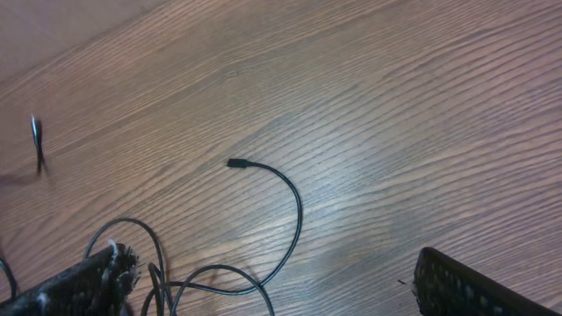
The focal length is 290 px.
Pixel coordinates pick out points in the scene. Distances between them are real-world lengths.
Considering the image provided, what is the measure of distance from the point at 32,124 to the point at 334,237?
480 mm

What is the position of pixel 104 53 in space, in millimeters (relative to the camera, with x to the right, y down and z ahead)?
(-272, -161, 442)

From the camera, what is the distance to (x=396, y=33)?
36.1 centimetres

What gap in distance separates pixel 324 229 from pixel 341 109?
0.15m

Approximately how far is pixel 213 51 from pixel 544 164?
0.42m

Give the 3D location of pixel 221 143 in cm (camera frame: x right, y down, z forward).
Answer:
(-7.4, -1.7, 37.1)

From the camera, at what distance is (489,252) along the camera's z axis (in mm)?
289

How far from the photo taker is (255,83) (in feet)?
1.25

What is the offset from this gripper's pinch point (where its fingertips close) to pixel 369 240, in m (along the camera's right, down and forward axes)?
(0.100, 0.057, 0.218)

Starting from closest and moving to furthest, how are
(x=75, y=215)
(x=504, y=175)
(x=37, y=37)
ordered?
(x=504, y=175)
(x=75, y=215)
(x=37, y=37)

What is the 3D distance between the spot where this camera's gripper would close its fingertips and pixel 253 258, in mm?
252

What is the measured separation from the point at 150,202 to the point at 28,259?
191 mm

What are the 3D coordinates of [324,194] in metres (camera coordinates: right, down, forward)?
(0.053, 0.044, 0.333)

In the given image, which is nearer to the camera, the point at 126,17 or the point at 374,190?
the point at 374,190

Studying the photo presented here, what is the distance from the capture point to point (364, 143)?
1.107 ft

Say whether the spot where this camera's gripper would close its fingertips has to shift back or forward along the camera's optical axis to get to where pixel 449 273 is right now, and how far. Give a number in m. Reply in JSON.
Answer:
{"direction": "back", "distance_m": 0.017}

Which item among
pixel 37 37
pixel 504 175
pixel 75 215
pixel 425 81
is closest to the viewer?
pixel 504 175

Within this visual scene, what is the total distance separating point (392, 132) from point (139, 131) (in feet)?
1.10

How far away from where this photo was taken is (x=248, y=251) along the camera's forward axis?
1.094 feet

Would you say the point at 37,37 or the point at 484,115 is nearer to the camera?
the point at 484,115

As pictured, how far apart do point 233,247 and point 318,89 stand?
222 mm

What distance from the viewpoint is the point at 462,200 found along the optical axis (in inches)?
11.99

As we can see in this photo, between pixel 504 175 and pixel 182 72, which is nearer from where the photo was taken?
pixel 504 175

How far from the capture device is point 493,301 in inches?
2.47

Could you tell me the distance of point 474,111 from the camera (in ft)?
1.06

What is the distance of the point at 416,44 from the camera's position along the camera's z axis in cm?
35.3

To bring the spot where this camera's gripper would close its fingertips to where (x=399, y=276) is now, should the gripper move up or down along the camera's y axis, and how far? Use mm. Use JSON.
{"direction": "down", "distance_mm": 92}
